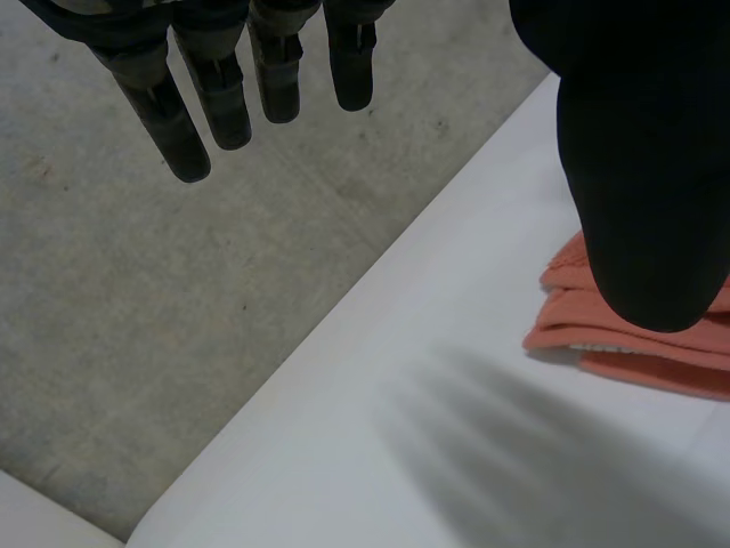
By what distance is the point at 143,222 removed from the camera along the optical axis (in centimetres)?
60.4

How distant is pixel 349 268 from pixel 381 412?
350mm

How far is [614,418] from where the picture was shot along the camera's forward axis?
22.2 cm

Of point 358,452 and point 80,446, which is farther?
point 80,446

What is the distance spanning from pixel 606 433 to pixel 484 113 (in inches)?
25.02

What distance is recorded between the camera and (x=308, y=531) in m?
0.329

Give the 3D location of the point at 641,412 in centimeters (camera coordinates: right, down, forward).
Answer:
(13.3, 6.5, 21.5)

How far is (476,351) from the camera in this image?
342 millimetres

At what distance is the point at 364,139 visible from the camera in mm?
687

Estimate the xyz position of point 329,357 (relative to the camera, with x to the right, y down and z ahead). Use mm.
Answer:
(-46, 100, 562)

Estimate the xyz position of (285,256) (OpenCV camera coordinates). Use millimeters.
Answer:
(-120, -32, 668)

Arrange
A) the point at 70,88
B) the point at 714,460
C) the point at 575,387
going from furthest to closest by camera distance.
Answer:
the point at 70,88 → the point at 575,387 → the point at 714,460

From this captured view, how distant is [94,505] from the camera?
2.035ft

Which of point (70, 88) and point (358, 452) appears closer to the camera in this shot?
point (358, 452)

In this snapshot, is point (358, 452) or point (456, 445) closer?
point (456, 445)

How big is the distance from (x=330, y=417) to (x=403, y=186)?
404mm

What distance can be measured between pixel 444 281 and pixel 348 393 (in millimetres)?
152

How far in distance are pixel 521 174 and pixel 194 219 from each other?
43.6 cm

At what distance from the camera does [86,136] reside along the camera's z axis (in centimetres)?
57.4

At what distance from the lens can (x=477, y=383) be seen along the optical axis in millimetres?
315

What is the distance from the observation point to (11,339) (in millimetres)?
571

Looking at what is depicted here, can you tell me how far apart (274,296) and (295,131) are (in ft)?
0.800

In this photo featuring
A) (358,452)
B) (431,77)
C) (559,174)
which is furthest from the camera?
(431,77)
